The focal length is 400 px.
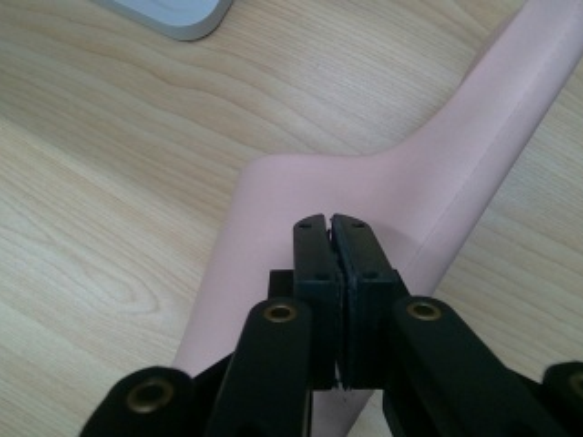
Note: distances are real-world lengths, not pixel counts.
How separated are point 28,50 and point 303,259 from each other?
234 mm

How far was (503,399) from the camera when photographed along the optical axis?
0.052 metres

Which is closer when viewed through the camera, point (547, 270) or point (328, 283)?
point (328, 283)

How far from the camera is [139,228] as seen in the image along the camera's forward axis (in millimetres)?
212

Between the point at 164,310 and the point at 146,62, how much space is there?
5.49 inches

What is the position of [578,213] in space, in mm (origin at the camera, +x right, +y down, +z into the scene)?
(156, -2, 212)

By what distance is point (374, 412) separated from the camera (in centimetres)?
19.8

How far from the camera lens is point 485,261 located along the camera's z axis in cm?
20.9

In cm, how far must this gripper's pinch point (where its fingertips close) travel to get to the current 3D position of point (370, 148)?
12.0

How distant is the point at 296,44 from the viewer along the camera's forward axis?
8.95 inches

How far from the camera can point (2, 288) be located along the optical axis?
0.208 meters

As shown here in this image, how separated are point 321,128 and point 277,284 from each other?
5.66 inches

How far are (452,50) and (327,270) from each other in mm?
197

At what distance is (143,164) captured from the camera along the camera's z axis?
0.714 ft

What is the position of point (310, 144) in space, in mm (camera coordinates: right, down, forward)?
(11, -41, 218)

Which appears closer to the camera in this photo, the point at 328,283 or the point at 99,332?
the point at 328,283

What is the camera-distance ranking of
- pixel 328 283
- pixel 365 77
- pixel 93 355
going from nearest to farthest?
pixel 328 283 < pixel 93 355 < pixel 365 77

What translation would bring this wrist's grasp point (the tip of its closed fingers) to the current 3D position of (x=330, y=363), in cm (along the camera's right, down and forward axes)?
(-0.2, 2.3, -3.2)

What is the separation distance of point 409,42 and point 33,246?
0.236m

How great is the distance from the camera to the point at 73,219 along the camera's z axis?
8.40 inches

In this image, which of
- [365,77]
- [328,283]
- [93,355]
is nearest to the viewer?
[328,283]

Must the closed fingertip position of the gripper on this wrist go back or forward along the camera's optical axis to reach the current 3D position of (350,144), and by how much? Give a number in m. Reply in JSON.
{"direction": "forward", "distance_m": 0.106}

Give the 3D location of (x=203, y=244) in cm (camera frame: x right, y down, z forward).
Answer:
(-4.7, 1.4, 21.0)

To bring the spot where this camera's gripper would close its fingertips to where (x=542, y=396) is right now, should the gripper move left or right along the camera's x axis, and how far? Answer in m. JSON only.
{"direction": "right", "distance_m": 0.027}

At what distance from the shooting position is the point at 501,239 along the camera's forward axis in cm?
21.0

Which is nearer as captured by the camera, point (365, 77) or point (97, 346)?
point (97, 346)

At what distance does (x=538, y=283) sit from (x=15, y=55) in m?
0.317
